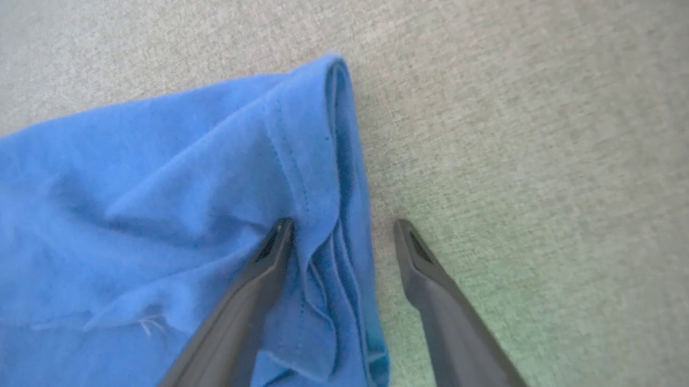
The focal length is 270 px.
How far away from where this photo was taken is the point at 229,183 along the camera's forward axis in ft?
0.292

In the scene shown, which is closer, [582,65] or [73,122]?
[582,65]

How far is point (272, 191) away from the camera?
0.299 ft

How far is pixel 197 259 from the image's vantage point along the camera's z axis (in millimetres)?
102

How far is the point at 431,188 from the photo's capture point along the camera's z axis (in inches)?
3.59

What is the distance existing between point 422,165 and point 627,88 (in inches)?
2.77

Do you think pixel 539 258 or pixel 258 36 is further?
pixel 258 36

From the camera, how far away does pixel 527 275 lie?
0.085 m

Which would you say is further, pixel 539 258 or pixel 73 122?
pixel 73 122

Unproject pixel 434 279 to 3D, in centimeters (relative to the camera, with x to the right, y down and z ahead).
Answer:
(2.5, 2.4, 7.3)

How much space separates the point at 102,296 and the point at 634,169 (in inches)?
8.06

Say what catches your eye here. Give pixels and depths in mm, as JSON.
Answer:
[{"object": "bunched blue hem", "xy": [334, 161], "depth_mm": 84}]

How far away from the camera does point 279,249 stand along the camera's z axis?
8.6 cm

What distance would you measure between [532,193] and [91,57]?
20.8 centimetres

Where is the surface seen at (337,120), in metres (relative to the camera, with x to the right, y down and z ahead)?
(-0.001, -0.024, 0.088)

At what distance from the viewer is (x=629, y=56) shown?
0.268ft

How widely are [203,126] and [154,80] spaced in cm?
4.8

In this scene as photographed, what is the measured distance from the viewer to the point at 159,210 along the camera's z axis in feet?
0.326
